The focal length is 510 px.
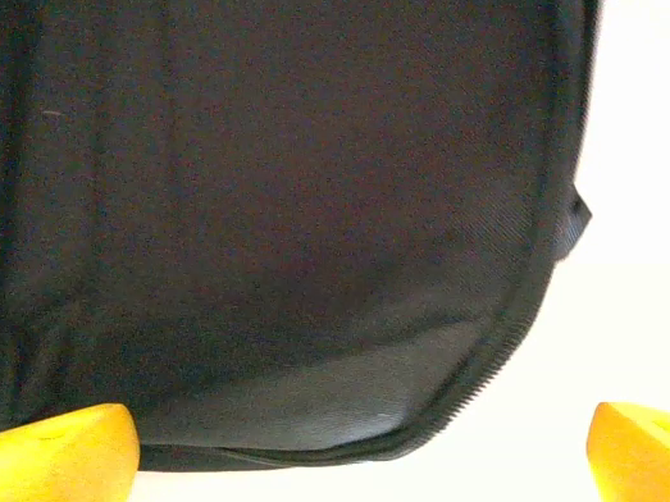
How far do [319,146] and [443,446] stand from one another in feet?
0.477

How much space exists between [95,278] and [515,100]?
0.171 metres

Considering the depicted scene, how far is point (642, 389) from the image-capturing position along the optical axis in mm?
228

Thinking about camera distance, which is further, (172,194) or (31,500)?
(172,194)

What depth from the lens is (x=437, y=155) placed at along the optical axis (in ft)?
0.597

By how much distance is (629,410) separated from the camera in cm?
8.3

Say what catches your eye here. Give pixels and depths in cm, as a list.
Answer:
- backpack (264, 192): 19.2 cm

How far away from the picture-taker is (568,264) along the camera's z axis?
0.227 m

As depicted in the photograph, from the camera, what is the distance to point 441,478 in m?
0.229

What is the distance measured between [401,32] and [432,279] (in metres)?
0.094

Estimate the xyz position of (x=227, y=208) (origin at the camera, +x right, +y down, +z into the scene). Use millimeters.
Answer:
(-41, -16, 194)

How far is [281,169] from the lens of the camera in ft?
0.628

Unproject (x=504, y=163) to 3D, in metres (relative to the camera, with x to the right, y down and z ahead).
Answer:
(0.060, -0.031, 0.175)

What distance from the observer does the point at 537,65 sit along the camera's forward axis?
177 mm

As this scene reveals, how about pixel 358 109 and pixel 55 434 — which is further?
pixel 358 109

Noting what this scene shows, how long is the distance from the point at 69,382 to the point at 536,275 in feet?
0.589

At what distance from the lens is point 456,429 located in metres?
0.229
